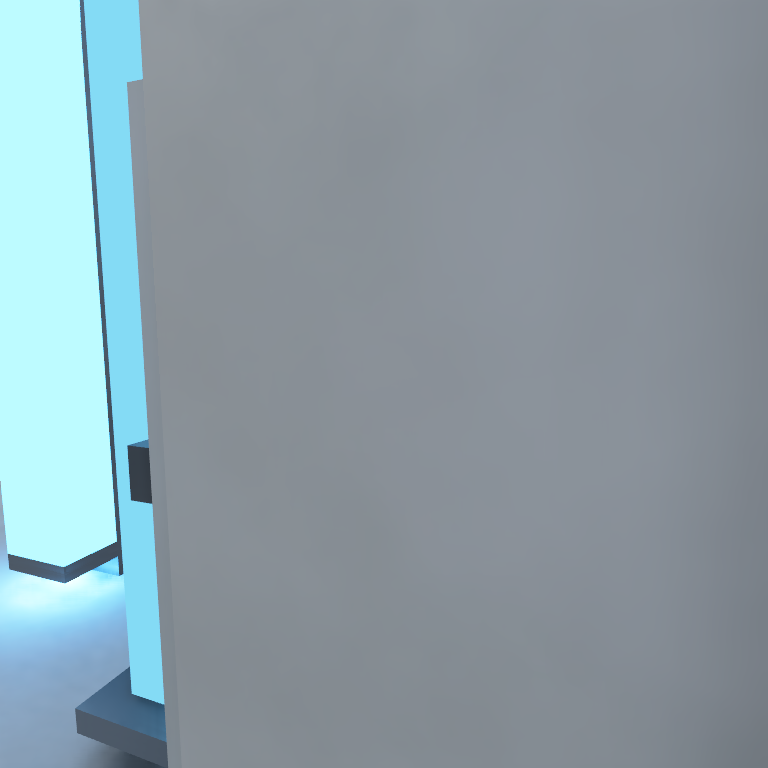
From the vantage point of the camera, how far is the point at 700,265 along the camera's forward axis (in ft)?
0.553

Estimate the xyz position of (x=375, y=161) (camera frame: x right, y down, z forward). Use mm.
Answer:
(-3, -84, 202)

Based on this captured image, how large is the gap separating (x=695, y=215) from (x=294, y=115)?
150mm

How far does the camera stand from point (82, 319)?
923 mm

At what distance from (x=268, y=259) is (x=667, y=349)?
6.09 inches

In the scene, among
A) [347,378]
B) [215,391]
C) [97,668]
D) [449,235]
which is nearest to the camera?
[449,235]

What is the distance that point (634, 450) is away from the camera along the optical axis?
182 millimetres

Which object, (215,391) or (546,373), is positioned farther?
(215,391)

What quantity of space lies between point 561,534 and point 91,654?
849mm

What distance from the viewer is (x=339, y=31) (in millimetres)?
201

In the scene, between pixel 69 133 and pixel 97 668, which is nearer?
pixel 97 668

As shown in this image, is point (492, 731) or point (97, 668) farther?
point (97, 668)

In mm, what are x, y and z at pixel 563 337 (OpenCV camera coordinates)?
(62, -16, 186)

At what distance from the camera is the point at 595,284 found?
18.0 cm

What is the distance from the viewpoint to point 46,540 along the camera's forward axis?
0.921m

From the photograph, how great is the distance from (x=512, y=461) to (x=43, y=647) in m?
0.907

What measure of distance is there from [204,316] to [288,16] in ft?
0.408

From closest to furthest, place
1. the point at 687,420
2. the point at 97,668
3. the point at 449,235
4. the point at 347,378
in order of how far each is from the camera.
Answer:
the point at 687,420 → the point at 449,235 → the point at 347,378 → the point at 97,668

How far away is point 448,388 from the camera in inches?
8.00

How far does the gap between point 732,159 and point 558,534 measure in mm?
134

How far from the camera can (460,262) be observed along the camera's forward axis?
0.641 feet

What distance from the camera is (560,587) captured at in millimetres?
197

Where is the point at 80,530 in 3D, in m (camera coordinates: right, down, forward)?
(-0.532, 0.257, 0.940)
